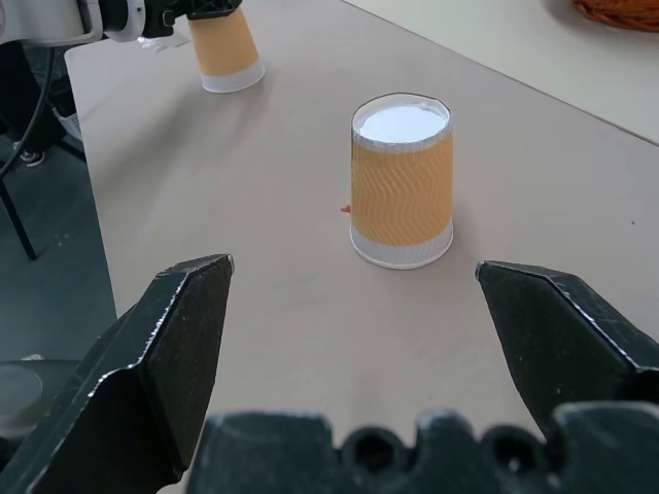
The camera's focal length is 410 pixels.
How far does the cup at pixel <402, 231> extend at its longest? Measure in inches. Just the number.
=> 4.0
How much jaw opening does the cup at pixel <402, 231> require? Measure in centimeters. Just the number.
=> 5.5
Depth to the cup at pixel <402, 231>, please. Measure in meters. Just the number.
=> 0.231
